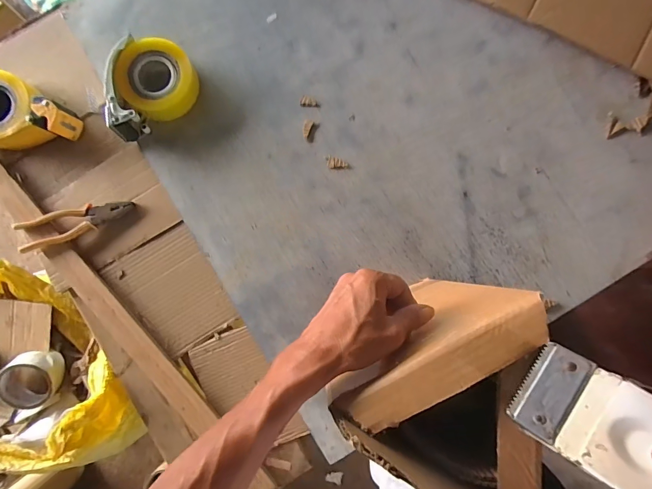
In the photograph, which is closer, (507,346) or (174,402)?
(507,346)

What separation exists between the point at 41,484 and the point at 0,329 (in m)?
0.710

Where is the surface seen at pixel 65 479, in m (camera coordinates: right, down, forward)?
(-0.859, 0.773, 1.212)

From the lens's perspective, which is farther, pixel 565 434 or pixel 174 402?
pixel 174 402

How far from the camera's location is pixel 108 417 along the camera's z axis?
62.7cm

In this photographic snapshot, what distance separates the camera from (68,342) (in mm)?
676

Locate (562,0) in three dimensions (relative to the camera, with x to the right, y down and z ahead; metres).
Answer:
(0.407, -0.422, 0.635)

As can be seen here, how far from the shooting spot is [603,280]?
0.629 metres

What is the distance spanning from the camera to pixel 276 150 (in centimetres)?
64.5

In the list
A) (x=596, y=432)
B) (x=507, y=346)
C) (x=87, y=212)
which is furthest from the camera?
(x=87, y=212)

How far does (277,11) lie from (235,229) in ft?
1.319

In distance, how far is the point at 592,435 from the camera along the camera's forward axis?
24.7 centimetres

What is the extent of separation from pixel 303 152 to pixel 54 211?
0.427m

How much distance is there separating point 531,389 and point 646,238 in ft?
1.799

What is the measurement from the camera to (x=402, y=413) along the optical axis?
292 millimetres

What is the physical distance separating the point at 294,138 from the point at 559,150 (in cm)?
46.6

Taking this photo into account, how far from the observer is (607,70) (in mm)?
649

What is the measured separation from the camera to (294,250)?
2.089 feet

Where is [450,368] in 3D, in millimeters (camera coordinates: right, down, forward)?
(100, 100, 296)

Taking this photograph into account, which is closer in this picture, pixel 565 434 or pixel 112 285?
pixel 565 434

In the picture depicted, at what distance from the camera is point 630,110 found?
644mm

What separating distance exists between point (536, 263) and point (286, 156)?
1.535 ft

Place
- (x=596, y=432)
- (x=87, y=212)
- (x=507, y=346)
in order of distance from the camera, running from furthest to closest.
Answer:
(x=87, y=212) > (x=507, y=346) > (x=596, y=432)
